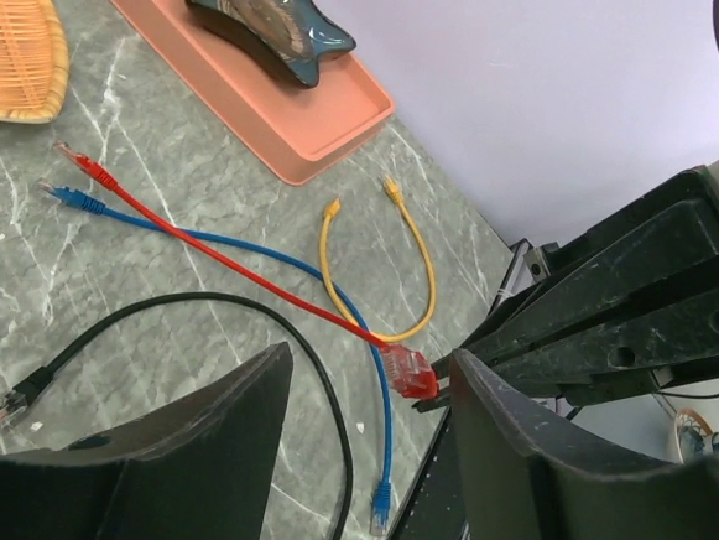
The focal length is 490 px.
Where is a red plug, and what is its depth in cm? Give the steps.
Pixel: (409, 372)
Endpoints: (388, 378), (429, 365)
Span in the image = √((429 − 388)² + (378 − 365)²) = 43 px
True span ≈ 1.4 cm
Distance from the camera = focal length × true span ÷ span in the image = 490 × 1.4 ÷ 43 = 16.0 cm
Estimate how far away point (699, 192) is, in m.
0.160
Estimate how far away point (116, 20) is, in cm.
45.5
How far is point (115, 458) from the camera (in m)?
0.063
